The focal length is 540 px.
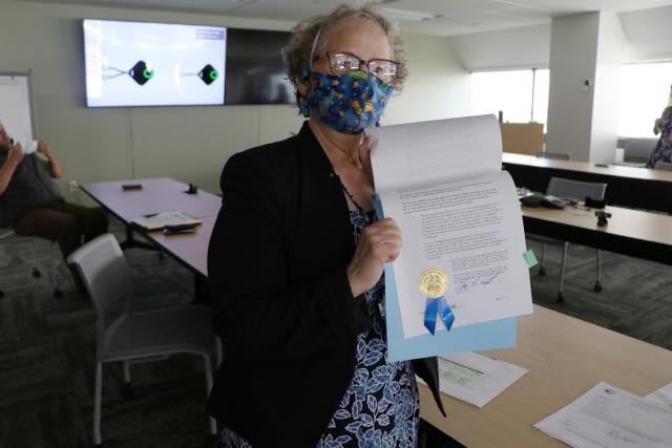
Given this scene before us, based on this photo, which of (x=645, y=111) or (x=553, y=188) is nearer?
(x=553, y=188)

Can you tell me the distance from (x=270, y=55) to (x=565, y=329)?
24.0ft

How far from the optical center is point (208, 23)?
7.71 m

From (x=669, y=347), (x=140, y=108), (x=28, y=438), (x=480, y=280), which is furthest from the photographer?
(x=140, y=108)

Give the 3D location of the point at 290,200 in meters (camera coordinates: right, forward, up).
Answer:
(-0.08, 0.95, 0.04)

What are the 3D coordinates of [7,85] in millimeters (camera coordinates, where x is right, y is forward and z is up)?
(-3806, 6312, 1607)

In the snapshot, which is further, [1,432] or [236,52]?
[236,52]

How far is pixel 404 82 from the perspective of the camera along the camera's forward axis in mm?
1174

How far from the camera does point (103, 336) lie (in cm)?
231

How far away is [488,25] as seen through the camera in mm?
8820

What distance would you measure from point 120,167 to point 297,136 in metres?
7.01

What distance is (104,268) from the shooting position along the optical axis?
7.69ft

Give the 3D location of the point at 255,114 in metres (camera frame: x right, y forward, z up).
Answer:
(-1.25, 8.44, 1.69)

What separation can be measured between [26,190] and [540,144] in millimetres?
6113

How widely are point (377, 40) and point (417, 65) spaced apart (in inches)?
369

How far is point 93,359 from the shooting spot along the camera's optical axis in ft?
10.5

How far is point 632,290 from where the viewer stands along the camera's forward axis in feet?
14.1

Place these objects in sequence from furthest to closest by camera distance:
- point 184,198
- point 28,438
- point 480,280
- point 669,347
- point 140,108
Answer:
point 140,108, point 184,198, point 669,347, point 28,438, point 480,280

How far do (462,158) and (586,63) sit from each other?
7831 millimetres

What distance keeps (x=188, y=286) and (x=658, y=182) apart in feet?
13.4

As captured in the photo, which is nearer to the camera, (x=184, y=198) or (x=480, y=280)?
(x=480, y=280)

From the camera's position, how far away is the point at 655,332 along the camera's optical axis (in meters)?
3.54

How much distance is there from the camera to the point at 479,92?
10.9 meters
